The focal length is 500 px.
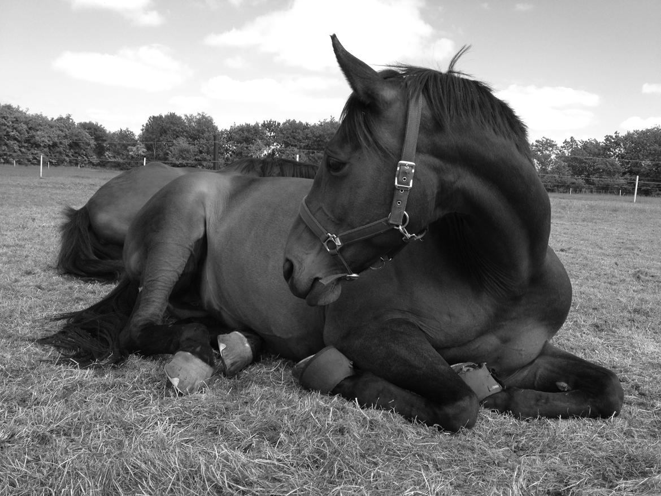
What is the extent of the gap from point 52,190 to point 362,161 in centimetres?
1850

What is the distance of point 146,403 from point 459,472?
61.5 inches

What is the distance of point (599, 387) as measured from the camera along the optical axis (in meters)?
2.70

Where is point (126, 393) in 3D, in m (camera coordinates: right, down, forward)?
(-1.08, 0.77, 2.65)

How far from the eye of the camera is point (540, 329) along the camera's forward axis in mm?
2855

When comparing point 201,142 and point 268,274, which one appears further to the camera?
point 201,142

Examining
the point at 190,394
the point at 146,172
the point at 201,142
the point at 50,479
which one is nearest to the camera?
the point at 50,479

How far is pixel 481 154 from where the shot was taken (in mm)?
2348

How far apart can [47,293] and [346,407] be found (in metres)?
3.80

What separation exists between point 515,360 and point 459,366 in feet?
1.15

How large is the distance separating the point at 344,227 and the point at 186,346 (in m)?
1.38

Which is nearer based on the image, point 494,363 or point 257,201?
point 494,363

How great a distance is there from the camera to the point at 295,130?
36.2 metres

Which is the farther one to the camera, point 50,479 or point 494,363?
point 494,363

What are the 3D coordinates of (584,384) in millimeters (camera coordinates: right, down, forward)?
(1407, 759, 2773)

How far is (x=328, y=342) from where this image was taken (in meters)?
2.94

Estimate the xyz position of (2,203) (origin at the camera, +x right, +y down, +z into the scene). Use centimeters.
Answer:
(-833, -113, 1272)

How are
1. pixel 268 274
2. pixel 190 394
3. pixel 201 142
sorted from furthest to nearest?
pixel 201 142
pixel 268 274
pixel 190 394

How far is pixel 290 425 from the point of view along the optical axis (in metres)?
2.24

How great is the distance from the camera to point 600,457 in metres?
2.16

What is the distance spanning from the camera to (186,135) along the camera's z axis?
1715 inches

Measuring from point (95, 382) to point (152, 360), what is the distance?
50 cm

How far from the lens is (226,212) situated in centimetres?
390
